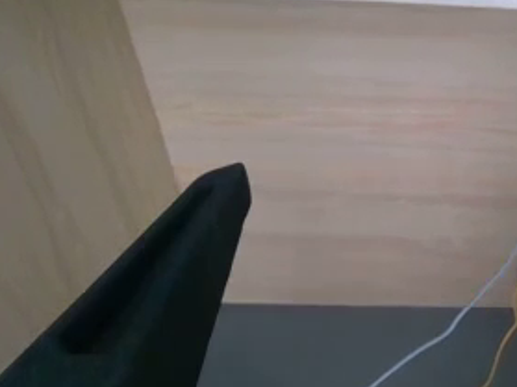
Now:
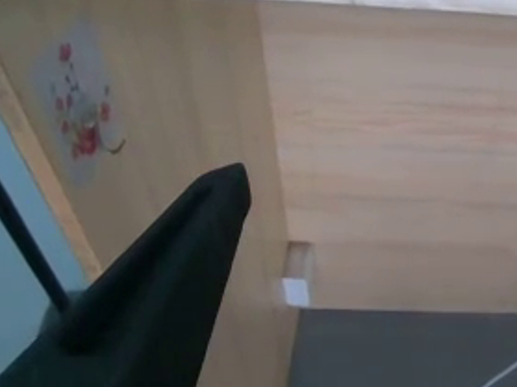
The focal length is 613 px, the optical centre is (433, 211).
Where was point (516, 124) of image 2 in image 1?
[398, 115]
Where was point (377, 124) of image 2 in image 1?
[258, 116]
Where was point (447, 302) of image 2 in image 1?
[364, 296]
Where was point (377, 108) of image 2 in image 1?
[254, 99]
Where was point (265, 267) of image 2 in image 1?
hidden
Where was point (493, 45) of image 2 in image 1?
[359, 35]
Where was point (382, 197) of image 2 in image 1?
[278, 189]
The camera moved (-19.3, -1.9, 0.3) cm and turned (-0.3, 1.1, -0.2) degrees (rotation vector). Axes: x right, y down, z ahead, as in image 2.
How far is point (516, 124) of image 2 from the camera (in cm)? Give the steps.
Match in image 1: (398, 115)
Lens distortion: small
Corrected for the turn = (398, 115) rotated by (0.3, -1.1, 0.2) degrees = (386, 111)
Parallax in x = 386 − 516 = -130 px
Pixels from centre = 386 − 433 = -47 px
Depth = (focal length × move right − pixels from centre × move ahead) ÷ parallax = (613 × (-19.3) − (-47) × 0.3) ÷ (-130) = (-11830.9 − (-14.1)) ÷ (-130) = -11816.8 ÷ (-130) = 90.9 cm
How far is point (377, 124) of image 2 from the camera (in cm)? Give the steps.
Match in image 1: (258, 116)
Lens distortion: small
Corrected for the turn = (258, 116) rotated by (0.3, -1.1, 0.2) degrees = (245, 112)
Parallax in x = 245 − 377 = -132 px
Pixels from centre = 245 − 433 = -188 px
Depth = (focal length × move right − pixels from centre × move ahead) ÷ parallax = (613 × (-19.3) − (-188) × 0.3) ÷ (-132) = (-11830.9 − (-56.4)) ÷ (-132) = -11774.5 ÷ (-132) = 89.2 cm
